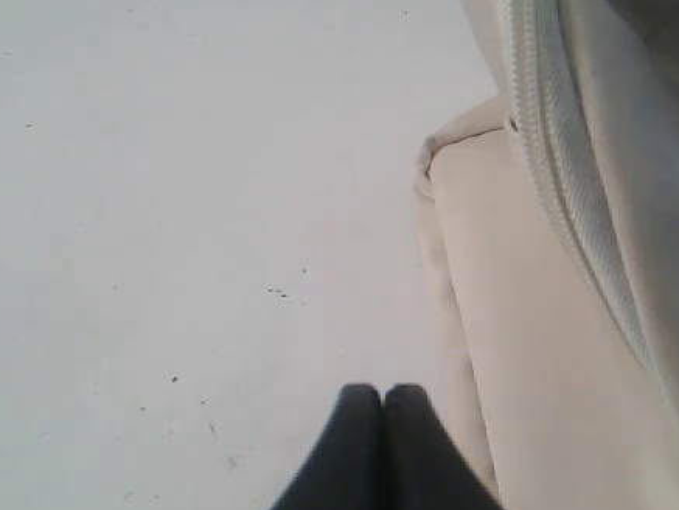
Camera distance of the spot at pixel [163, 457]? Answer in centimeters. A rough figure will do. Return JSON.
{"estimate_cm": 28}
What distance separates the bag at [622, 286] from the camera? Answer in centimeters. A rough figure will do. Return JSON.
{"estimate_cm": 16}
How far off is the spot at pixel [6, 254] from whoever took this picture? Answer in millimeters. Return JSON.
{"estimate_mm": 368}
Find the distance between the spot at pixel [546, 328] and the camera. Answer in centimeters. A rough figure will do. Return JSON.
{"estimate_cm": 30}
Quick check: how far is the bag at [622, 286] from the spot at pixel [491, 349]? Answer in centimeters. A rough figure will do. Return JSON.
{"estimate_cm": 14}
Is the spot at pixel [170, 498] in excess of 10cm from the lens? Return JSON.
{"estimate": true}
